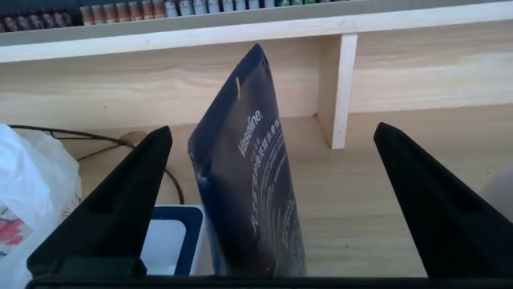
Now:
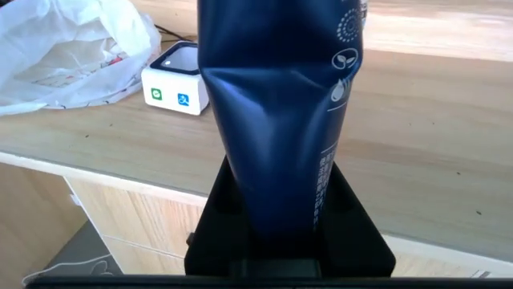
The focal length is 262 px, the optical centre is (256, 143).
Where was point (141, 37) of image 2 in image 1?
[37, 186]
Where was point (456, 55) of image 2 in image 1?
[494, 104]
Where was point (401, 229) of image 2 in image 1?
out of view
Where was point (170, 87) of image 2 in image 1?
out of view
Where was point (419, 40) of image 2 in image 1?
[442, 92]
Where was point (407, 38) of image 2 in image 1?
[427, 92]
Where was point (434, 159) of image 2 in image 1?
out of view
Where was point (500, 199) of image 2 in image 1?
out of view
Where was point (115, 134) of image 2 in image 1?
out of view
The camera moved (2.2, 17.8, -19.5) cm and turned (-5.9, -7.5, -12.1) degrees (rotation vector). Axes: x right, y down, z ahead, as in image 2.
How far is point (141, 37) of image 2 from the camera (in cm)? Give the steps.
Same point in image 1: (37, 186)
Lens distortion: small
Corrected for the turn = (37, 186) rotated by (5.9, 7.5, 12.1) degrees = (89, 117)
Shift in y = 117 - 37 = 80 px
Pixels from centre = 117 - 143 = -26 px
Depth = (focal length * move down - pixels from centre * move ahead) / shift = (262 * 17.8 - (-26) * (-19.5)) / 80 = (4663.6 - 507) / 80 = 4156.6 / 80 = 52.0 cm
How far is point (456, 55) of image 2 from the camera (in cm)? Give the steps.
Same point in image 1: (494, 104)
Lens distortion: small
Corrected for the turn = (494, 104) rotated by (5.9, 7.5, 12.1) degrees = (576, 132)
Shift in x = 576 - 456 = 120 px
Pixels from centre = 576 - 256 = 320 px
Depth = (focal length * move right - pixels from centre * move ahead) / shift = (262 * 2.2 - 320 * (-19.5)) / 120 = (576.4 - (-6240)) / 120 = 6816.4 / 120 = 56.8 cm
